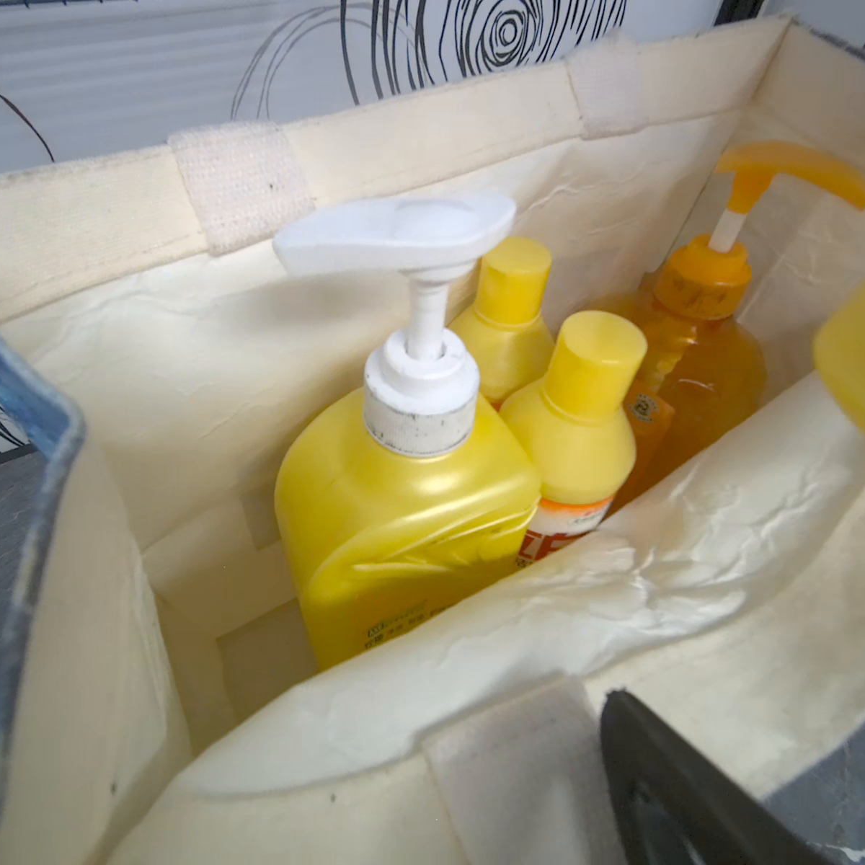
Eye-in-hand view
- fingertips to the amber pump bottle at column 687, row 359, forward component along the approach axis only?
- 16.9 cm
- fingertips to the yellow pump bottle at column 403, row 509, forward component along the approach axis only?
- 6.1 cm
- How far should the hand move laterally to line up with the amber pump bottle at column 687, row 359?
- 15.4 cm to the right
